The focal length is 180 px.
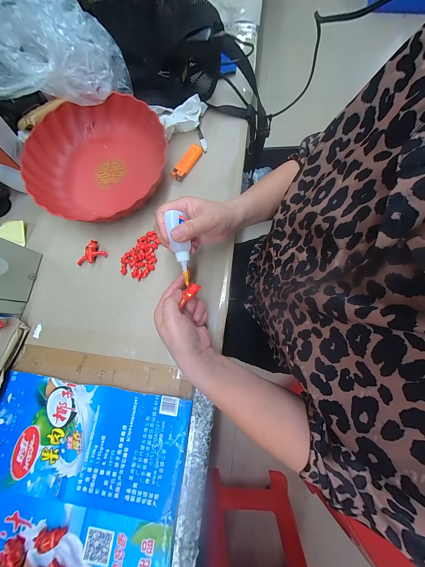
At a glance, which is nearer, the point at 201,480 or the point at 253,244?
the point at 201,480

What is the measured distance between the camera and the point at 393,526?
0.492 feet

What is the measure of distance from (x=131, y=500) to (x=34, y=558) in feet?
0.432

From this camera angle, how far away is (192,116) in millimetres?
365

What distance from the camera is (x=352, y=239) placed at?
0.533 feet

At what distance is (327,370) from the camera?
0.181 metres

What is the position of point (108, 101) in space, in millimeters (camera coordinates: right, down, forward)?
(-189, -332, 335)

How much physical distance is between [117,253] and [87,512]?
36.2 cm

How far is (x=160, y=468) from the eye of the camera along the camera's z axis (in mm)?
248

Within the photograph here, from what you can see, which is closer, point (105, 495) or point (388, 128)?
point (388, 128)

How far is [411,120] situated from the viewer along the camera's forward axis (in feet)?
0.468

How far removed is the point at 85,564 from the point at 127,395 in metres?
0.192

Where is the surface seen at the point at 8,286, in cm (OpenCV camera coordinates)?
(-31.7, 0.5, 28.6)

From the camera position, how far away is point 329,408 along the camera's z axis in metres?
0.177

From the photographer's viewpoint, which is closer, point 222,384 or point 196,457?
point 222,384

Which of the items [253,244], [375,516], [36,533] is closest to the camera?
[375,516]

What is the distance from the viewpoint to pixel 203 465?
25.7cm

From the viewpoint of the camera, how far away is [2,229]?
13.14 inches

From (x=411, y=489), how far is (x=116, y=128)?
59.4 centimetres

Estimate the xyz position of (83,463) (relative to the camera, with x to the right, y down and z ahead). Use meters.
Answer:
(-0.177, 0.248, 0.253)

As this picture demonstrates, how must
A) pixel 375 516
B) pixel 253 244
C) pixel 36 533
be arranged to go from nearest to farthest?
pixel 375 516 → pixel 36 533 → pixel 253 244

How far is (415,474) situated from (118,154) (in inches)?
21.96

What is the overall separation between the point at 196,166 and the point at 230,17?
1.595 ft
